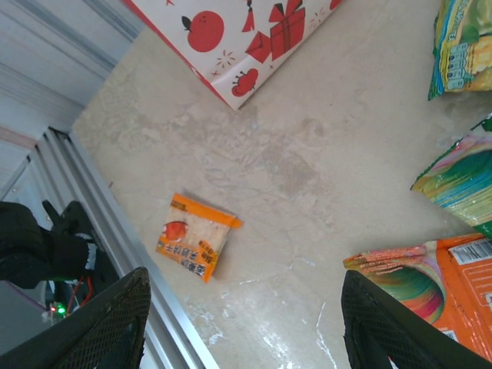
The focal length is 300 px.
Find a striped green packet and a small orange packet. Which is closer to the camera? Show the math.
Striped green packet: at (457, 181), depth ≈ 22.6 cm
Small orange packet: at (196, 236), depth ≈ 34.5 cm
Comparison: 22.6 < 34.5
Closer to the camera: striped green packet
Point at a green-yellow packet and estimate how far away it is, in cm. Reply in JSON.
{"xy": [461, 46], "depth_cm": 24.9}
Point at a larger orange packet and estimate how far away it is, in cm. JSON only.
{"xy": [438, 269], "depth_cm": 21.9}
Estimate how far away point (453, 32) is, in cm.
25.8
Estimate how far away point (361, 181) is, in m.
0.287
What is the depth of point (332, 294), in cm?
27.2
